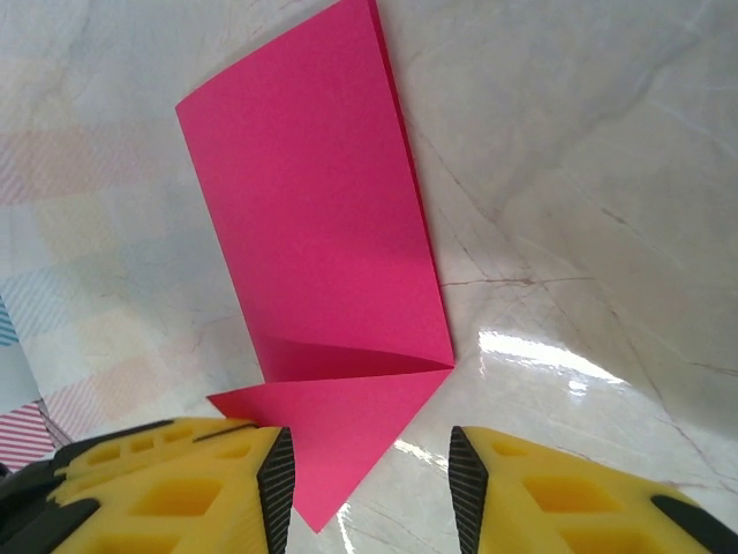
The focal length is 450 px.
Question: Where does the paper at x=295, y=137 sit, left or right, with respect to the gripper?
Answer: left

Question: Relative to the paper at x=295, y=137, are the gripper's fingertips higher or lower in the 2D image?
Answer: lower

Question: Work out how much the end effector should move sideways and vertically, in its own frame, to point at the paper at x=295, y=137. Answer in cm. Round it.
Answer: left 2cm / up 5cm

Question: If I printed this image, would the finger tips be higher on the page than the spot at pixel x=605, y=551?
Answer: yes

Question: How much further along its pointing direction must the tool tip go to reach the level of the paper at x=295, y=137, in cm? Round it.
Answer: 7cm

